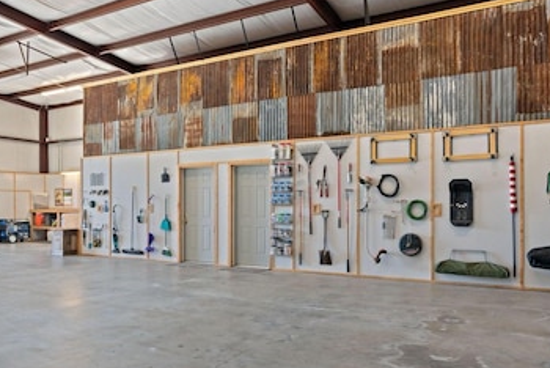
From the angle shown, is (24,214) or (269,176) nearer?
(269,176)

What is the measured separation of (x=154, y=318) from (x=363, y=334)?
2190 mm

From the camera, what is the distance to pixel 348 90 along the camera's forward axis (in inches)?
333

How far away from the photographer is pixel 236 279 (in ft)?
25.1

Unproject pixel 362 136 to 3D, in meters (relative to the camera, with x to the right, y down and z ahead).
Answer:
(1.53, -0.84, 8.21)

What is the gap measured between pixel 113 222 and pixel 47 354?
25.4ft

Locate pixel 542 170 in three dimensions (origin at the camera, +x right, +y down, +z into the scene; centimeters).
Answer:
(394, -18, 700)

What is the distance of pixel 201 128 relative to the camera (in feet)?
32.4

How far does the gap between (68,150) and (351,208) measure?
532 inches

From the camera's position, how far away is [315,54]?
8.81 m

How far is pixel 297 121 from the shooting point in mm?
8865

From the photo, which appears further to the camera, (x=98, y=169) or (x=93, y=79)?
(x=93, y=79)

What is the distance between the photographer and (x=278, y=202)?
8.76 m

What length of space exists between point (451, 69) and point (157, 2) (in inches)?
238

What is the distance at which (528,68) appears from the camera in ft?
23.8

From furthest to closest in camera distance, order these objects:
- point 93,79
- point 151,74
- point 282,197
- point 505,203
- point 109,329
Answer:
point 93,79, point 151,74, point 282,197, point 505,203, point 109,329

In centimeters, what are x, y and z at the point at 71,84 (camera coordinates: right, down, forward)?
(-699, -340, 1500)

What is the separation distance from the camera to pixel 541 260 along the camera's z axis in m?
6.69

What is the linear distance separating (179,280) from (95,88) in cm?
667

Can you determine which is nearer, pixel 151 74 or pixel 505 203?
pixel 505 203

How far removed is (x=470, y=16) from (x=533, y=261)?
3960 mm

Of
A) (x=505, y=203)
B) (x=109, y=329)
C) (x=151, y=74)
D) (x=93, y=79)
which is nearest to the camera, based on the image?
(x=109, y=329)

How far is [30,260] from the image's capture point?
10.2m
